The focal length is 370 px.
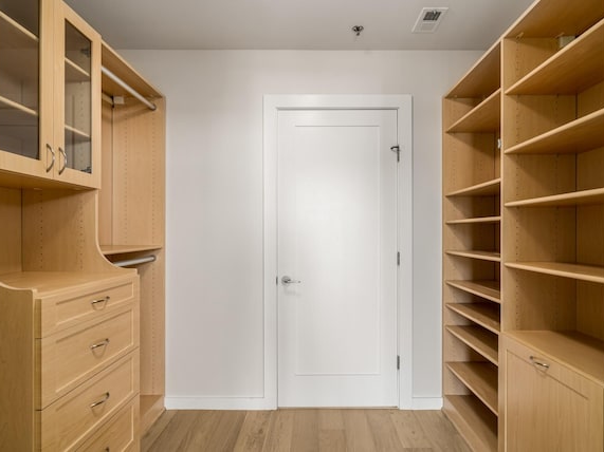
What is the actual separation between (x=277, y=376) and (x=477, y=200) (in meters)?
1.95

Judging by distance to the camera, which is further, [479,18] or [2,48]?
[479,18]

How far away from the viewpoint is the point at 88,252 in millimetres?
1827

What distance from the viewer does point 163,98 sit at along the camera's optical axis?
2.72m

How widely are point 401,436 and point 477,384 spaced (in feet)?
1.90

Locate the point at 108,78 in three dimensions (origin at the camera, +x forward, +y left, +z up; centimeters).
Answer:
(225, 115, 88)

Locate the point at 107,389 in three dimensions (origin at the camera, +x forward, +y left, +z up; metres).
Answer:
(1.69, 0.87, -0.73)

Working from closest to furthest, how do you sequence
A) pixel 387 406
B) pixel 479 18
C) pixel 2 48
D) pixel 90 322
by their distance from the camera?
1. pixel 2 48
2. pixel 90 322
3. pixel 479 18
4. pixel 387 406

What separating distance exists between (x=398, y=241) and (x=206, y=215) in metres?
1.42

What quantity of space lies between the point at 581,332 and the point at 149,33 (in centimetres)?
310

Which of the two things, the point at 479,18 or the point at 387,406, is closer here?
the point at 479,18

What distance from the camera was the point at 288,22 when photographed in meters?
2.36

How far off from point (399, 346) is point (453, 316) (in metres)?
0.45

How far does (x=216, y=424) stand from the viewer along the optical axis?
2517 mm

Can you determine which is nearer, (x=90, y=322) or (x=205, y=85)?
(x=90, y=322)

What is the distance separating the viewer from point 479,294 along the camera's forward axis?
7.04 feet

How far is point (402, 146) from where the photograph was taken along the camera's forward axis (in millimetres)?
2705

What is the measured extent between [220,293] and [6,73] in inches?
70.6

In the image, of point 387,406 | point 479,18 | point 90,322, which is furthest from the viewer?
point 387,406

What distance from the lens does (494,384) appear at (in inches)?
89.1

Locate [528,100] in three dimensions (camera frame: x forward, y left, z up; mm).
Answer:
(1846, -1147, 635)

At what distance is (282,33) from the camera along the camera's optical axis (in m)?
2.49

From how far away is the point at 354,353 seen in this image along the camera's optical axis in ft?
8.86
